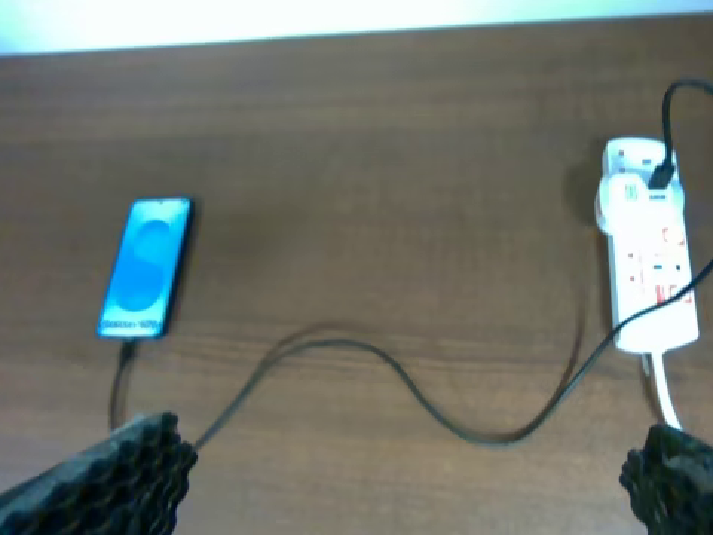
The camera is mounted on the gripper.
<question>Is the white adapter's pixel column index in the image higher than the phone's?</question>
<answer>yes</answer>
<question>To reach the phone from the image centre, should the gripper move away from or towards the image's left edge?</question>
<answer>towards</answer>
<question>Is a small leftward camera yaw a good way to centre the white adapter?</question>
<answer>no</answer>
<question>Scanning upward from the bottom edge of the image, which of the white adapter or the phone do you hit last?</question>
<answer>the white adapter</answer>
